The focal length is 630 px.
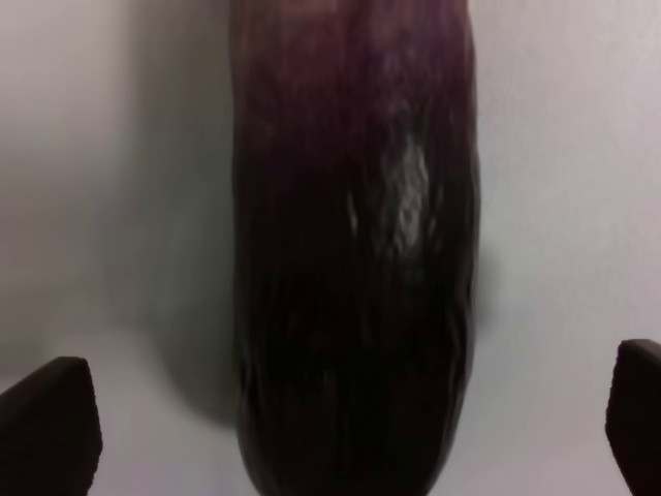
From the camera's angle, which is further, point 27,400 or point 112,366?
point 112,366

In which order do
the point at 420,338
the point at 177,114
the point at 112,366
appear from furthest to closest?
1. the point at 112,366
2. the point at 177,114
3. the point at 420,338

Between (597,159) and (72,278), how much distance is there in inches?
4.22

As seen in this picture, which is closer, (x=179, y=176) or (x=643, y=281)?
(x=179, y=176)

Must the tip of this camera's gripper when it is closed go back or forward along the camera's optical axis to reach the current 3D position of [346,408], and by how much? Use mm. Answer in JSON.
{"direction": "back", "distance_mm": 28}

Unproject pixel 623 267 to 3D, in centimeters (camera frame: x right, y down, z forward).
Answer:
(6.5, 0.4, 14.3)

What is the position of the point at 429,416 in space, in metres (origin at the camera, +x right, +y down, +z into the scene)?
(0.014, 0.025, 0.095)

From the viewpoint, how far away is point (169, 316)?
130mm

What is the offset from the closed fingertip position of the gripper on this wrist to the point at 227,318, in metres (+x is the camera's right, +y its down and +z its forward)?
(-0.026, -0.013, 0.012)

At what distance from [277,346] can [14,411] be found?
0.135 feet

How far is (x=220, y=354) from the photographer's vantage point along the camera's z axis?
136mm

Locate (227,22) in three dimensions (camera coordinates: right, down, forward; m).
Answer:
(-0.018, -0.038, 0.106)

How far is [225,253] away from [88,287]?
2.7cm

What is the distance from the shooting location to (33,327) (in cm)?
12.6

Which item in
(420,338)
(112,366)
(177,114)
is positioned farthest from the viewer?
(112,366)

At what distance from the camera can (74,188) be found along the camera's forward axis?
0.115m

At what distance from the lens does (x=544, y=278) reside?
14.1cm

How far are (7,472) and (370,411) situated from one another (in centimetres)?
5.3

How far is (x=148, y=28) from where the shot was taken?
0.105 meters

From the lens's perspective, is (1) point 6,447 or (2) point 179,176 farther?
(2) point 179,176

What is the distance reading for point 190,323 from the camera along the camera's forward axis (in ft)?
0.431

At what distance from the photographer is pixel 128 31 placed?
0.105 metres

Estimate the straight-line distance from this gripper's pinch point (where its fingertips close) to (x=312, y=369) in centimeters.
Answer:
3.2

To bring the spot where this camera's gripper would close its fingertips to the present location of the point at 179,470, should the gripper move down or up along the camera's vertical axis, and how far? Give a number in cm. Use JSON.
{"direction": "down", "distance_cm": 2.4}

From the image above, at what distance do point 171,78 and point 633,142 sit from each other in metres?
0.091

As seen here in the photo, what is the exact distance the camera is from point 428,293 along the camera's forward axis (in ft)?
0.285
